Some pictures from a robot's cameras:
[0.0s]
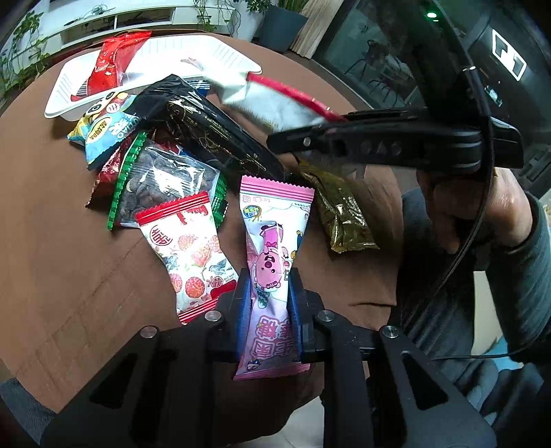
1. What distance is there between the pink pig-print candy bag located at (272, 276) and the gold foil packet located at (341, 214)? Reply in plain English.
The direct distance between the pink pig-print candy bag located at (272, 276) and the gold foil packet located at (341, 214) works out to 10.7 centimetres.
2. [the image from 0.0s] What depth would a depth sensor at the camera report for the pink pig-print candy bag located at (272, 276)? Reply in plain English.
Looking through the camera, the pink pig-print candy bag located at (272, 276) is about 10.2 centimetres away.
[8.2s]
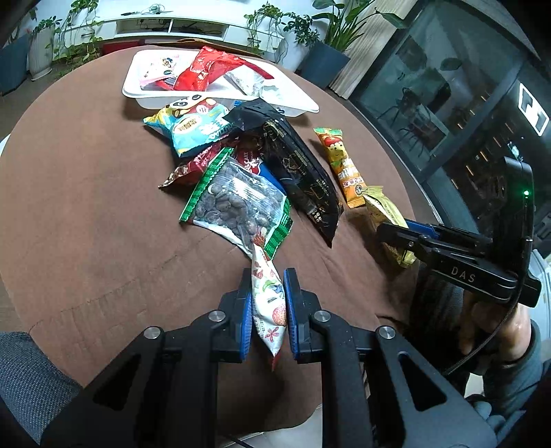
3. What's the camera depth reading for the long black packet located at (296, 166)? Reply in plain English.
The estimated depth of the long black packet located at (296, 166) from the camera is 16.9 centimetres.
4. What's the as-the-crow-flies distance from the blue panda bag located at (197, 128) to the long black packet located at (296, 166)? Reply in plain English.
The long black packet located at (296, 166) lies at a distance from the blue panda bag located at (197, 128) of about 8.9 centimetres.
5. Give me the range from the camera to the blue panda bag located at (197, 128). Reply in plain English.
The blue panda bag located at (197, 128) sits 15.9 centimetres from the camera.
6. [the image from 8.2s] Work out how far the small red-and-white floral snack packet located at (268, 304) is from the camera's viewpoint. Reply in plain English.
The estimated depth of the small red-and-white floral snack packet located at (268, 304) from the camera is 9.7 centimetres.
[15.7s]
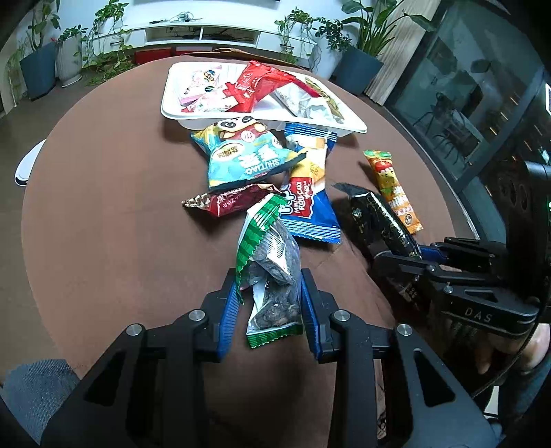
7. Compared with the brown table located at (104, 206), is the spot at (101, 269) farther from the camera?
No
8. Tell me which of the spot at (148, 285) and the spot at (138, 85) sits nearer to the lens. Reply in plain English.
From the camera's viewpoint, the closer of the spot at (148, 285) and the spot at (138, 85) is the spot at (148, 285).
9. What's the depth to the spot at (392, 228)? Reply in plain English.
From where the picture was taken, the spot at (392, 228) is about 16.0 centimetres away.
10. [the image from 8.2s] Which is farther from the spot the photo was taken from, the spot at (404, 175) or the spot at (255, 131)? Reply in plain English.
Looking at the spot at (404, 175) and the spot at (255, 131), the one further back is the spot at (404, 175).
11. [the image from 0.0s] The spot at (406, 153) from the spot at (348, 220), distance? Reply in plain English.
distance from the spot at (406, 153) to the spot at (348, 220) is roughly 10.0 centimetres
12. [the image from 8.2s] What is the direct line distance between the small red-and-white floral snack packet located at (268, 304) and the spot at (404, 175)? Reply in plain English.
The distance from the small red-and-white floral snack packet located at (268, 304) to the spot at (404, 175) is 239.3 centimetres.
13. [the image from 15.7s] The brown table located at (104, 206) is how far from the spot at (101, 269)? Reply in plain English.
distance from the spot at (101, 269) to the brown table located at (104, 206) is roughly 5.5 centimetres
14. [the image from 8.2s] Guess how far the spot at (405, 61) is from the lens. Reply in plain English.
In camera coordinates, the spot at (405, 61) has a depth of 180.0 centimetres.
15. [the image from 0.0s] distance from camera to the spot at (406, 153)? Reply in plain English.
As far as I can tell, the spot at (406, 153) is 8.8 centimetres from the camera.
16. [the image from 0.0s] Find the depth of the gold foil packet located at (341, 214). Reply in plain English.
Relative to the camera, the gold foil packet located at (341, 214) sits at a depth of 18.2 centimetres.
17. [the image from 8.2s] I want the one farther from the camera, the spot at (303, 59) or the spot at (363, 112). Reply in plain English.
Comparing the spot at (303, 59) with the spot at (363, 112), the object at greater depth is the spot at (363, 112).
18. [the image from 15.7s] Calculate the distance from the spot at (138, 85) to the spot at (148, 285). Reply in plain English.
The vector from the spot at (138, 85) to the spot at (148, 285) has a length of 33.5 centimetres.
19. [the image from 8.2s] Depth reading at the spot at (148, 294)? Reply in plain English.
Seen from the camera, the spot at (148, 294) lies at a depth of 11.1 centimetres.
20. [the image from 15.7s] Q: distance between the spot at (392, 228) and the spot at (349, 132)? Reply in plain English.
The spot at (349, 132) lies at a distance from the spot at (392, 228) of about 16.9 centimetres.
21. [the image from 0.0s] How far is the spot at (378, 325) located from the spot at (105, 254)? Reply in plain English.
The spot at (378, 325) and the spot at (105, 254) sit about 23.9 centimetres from each other.
